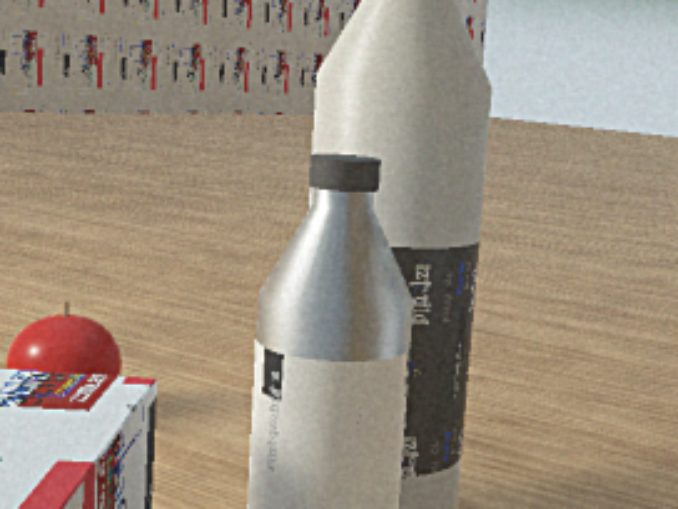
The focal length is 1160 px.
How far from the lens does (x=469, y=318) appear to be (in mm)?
588

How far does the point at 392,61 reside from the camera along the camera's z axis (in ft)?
1.791

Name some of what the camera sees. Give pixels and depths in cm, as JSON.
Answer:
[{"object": "bottle", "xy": [327, 412], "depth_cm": 48.3}]

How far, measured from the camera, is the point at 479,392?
2.862 feet

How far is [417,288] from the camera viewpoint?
0.559 m

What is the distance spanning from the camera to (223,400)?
822 mm

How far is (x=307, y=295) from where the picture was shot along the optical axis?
480 mm

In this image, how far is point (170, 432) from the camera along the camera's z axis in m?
0.749
